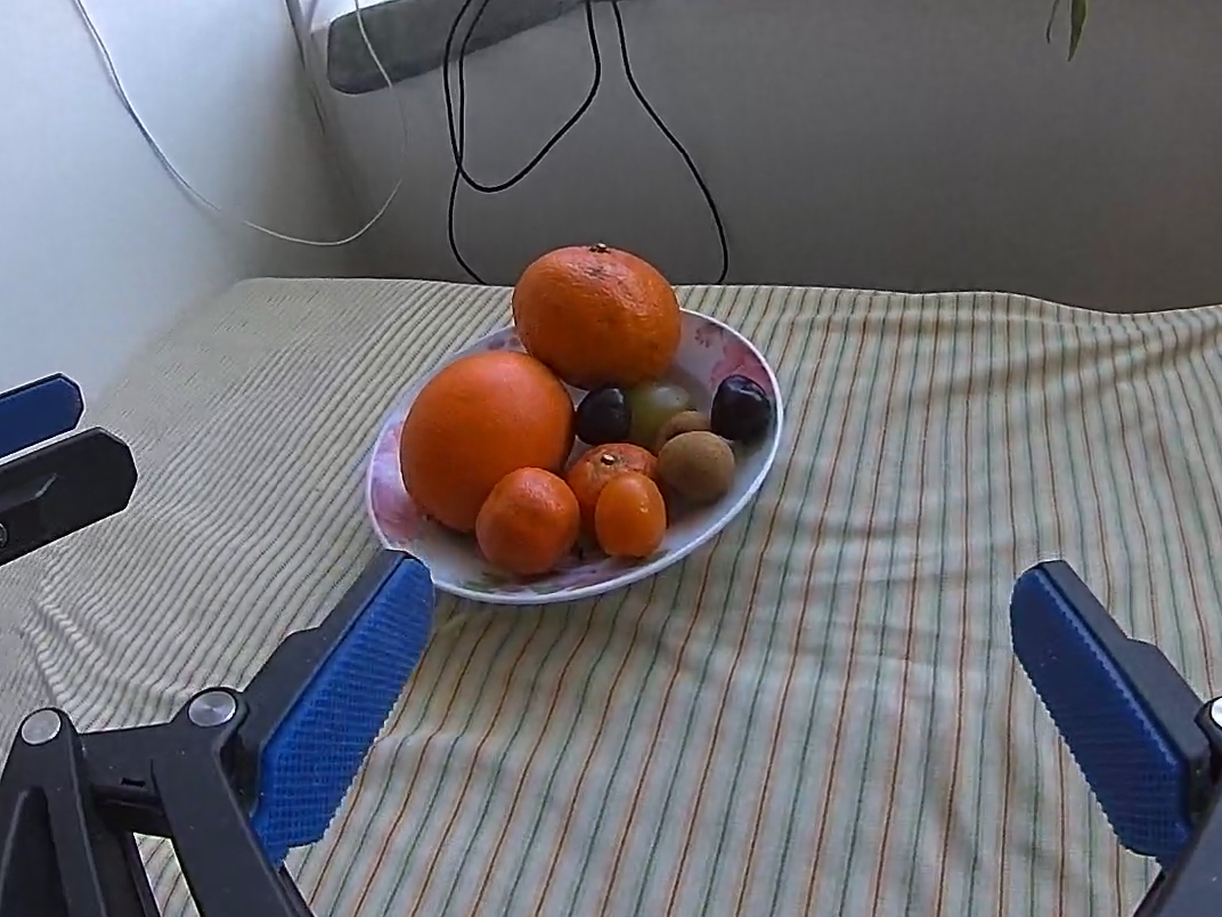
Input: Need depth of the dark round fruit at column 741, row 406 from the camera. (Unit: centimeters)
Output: 26.3 cm.
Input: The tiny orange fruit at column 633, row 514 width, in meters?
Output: 0.024 m.
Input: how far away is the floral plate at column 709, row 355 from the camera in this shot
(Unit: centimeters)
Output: 31.9 cm.
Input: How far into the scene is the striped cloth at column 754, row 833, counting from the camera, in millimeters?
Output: 169 mm.
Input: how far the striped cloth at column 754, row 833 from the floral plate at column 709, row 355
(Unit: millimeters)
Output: 205 mm.
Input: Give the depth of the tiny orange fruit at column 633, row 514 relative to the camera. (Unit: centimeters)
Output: 22.5 cm.
